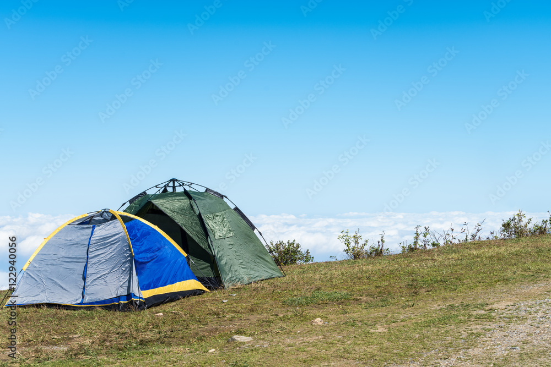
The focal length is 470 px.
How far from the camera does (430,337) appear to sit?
7.77 m

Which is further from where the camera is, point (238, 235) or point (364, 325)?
point (238, 235)

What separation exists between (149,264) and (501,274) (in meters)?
9.53

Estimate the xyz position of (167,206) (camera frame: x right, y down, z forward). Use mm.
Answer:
(-3243, 677, 14062)

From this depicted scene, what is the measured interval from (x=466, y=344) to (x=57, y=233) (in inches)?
425

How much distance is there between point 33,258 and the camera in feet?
42.0

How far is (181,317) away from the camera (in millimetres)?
10398

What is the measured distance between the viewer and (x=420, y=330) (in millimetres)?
8203

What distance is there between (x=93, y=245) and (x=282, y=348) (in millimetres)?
7031

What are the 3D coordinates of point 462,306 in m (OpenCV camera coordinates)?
(3.87, 2.55, 9.73)

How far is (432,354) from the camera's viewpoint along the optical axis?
6957 mm

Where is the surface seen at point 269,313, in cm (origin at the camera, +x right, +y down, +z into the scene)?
(-14, 290, 1048)

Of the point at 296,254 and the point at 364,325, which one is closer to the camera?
the point at 364,325

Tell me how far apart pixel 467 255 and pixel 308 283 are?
6.50 meters

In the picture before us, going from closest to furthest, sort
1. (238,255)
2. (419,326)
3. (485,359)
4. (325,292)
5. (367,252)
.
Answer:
(485,359), (419,326), (325,292), (238,255), (367,252)

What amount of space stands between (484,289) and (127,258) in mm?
8917

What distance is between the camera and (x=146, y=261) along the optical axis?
490 inches

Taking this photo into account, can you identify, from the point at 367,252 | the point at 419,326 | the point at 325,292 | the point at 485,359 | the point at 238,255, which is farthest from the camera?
the point at 367,252

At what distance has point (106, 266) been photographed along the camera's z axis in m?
12.3

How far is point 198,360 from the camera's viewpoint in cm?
747

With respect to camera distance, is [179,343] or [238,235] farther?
[238,235]

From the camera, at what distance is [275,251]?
819 inches

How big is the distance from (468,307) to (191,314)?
19.6 feet
